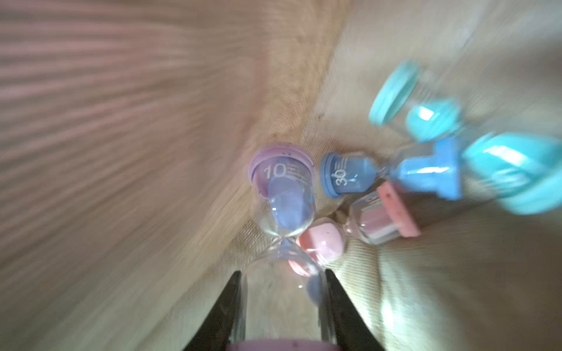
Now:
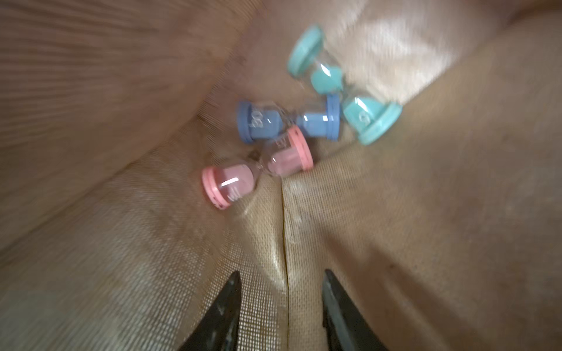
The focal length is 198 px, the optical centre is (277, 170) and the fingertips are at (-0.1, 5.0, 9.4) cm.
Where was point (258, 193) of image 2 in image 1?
[348, 257]
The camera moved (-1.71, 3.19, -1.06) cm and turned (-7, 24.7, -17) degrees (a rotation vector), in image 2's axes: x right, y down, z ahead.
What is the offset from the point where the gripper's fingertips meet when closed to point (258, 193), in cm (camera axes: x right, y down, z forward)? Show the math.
Same point in image 1: (348, 257)
Lens distortion: small, but non-square pixels can throw off triangulation
Depth by eye ≈ 20.2 cm
Right of the camera ≈ -2.0 cm
Down from the camera ≈ 2.2 cm
From the fingertips = (right, down, depth) - fingertips = (-2.0, 2.2, 20.2) - (-0.1, 5.0, 9.4) = (-1.9, -2.8, 10.8) cm
Between the fingers? no
